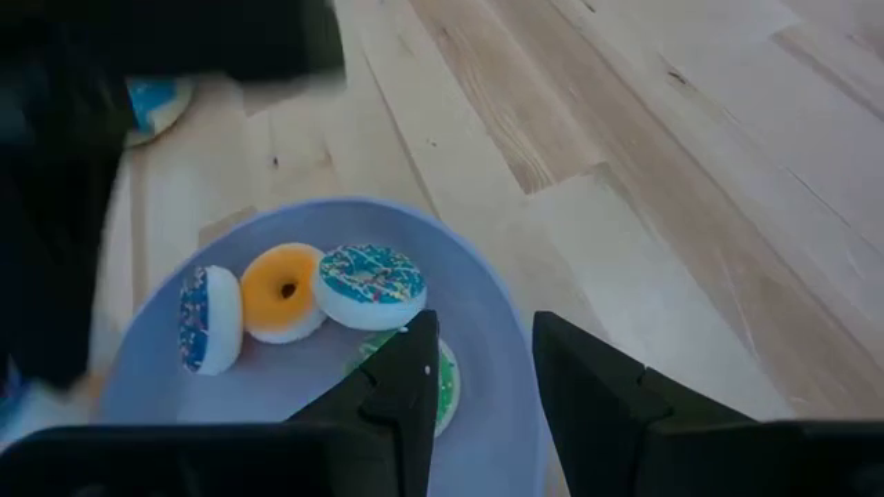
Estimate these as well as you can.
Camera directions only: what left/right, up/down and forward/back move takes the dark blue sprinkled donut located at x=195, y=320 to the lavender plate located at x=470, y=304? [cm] 11.7 cm right, 0.7 cm up, 0.2 cm forward
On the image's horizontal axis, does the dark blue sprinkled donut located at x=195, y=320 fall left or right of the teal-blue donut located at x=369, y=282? left
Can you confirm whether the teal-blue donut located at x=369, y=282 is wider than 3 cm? yes
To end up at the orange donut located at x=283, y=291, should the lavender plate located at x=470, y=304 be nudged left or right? left
